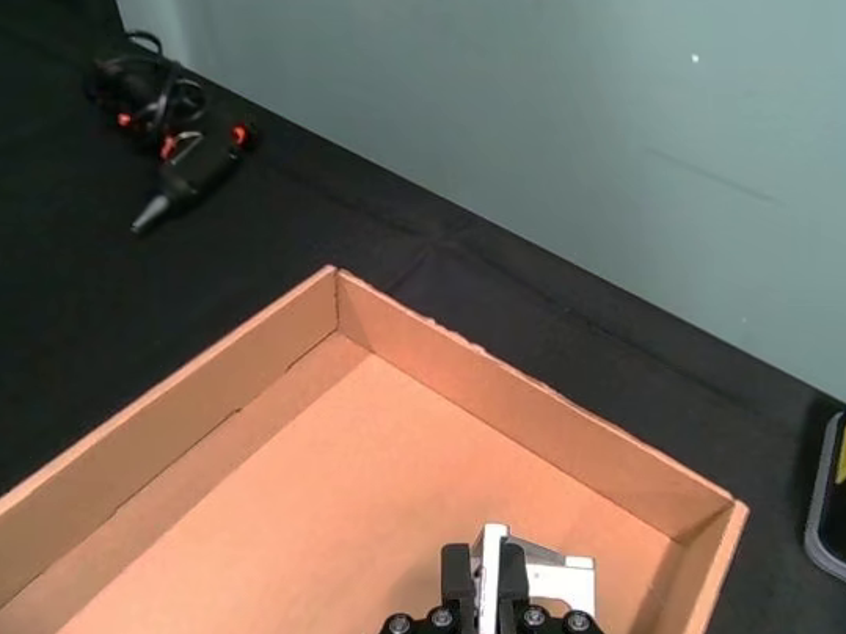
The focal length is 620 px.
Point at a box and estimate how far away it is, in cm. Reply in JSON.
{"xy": [204, 562], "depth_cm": 22.7}
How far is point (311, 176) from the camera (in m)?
0.41
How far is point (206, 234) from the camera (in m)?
0.36
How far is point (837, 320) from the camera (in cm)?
57.0
